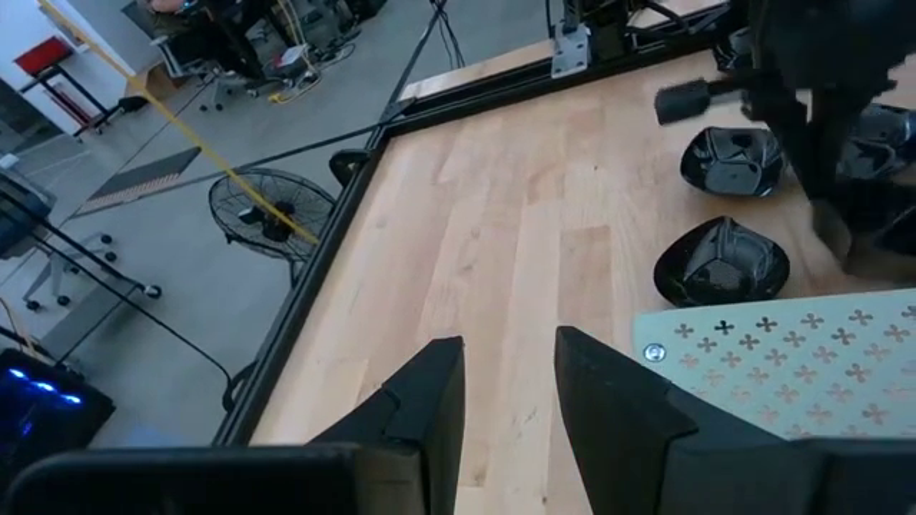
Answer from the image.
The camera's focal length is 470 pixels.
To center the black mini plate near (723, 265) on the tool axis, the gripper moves 185 millimetres right and 64 millimetres down.
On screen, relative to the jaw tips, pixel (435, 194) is higher.
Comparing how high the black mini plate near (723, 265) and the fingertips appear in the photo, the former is higher.
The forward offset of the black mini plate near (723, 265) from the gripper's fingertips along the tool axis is 227 millimetres.
